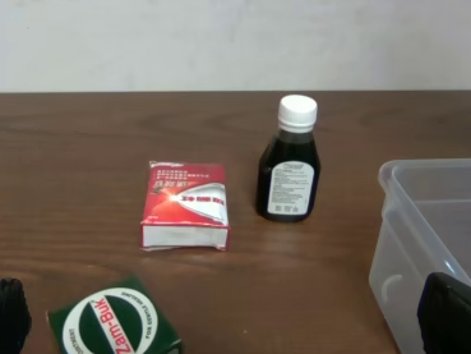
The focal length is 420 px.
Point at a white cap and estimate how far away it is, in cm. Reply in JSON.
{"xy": [296, 105], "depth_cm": 32.7}
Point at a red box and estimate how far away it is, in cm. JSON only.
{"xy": [186, 200], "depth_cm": 34.2}
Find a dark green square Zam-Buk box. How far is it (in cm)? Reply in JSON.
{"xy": [115, 335], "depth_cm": 24.2}
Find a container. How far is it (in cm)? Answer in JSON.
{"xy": [470, 207], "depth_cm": 28.5}
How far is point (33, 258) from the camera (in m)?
0.32
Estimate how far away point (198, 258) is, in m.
0.33
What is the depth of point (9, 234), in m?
0.35
